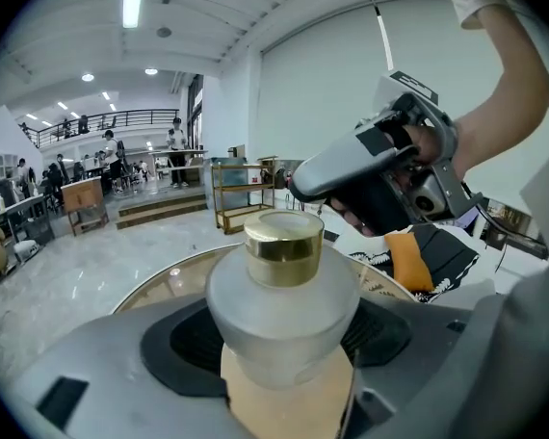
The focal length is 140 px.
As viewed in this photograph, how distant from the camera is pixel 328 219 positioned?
49.29 inches

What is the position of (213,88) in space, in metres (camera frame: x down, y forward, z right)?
(-2.796, 2.347, -1.335)

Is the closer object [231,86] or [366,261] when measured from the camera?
[366,261]

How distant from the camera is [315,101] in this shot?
123.8 cm

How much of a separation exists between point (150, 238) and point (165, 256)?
0.506 meters

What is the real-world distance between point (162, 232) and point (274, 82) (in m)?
2.324

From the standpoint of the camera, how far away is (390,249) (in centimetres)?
63.9

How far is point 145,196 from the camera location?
211.6 cm

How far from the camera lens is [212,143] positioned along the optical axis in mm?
2796

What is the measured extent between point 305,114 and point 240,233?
57.74 inches

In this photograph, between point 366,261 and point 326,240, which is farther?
point 326,240

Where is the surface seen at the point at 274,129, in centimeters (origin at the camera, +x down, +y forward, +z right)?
(-116.9, 170.9, -0.1)

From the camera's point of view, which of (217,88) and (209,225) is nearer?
(209,225)

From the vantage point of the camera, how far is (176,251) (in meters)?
1.097

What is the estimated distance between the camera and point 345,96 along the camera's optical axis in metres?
1.023

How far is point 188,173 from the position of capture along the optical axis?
304.2 centimetres

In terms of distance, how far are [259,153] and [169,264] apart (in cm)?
178.4
